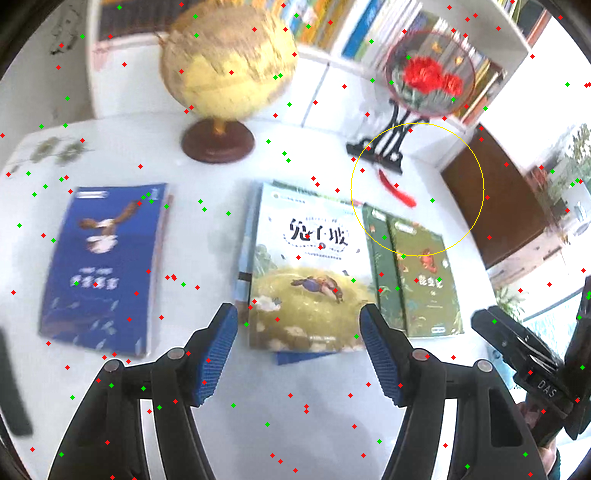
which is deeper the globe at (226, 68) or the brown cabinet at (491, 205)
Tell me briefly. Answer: Farther: the brown cabinet
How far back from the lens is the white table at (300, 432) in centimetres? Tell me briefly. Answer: It's roughly 20.1 centimetres from the lens.
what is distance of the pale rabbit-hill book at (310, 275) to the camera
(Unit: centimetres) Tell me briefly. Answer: Its depth is about 28.7 centimetres.
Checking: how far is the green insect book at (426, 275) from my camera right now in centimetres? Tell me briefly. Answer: 37.0 centimetres from the camera.
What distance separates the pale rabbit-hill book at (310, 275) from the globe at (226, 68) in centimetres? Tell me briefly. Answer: They're about 26.9 centimetres apart.
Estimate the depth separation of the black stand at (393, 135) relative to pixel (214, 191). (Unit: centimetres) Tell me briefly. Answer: Depth difference is 12.4 centimetres.
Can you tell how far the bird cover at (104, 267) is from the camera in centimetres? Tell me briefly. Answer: Estimated at 20.8 centimetres.
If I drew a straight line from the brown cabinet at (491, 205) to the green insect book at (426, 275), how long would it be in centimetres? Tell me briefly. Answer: 37.8 centimetres
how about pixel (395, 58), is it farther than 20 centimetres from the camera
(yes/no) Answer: yes
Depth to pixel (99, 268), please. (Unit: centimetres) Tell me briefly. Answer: Roughly 20.5 centimetres from the viewpoint.
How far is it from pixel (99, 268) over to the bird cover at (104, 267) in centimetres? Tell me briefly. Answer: Approximately 0.7 centimetres.
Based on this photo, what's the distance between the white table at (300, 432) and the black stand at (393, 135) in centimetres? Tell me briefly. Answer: Somewhere around 56.5 centimetres.
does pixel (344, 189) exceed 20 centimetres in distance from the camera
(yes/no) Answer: yes
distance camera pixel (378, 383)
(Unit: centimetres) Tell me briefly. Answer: Somewhere near 25.8 centimetres.
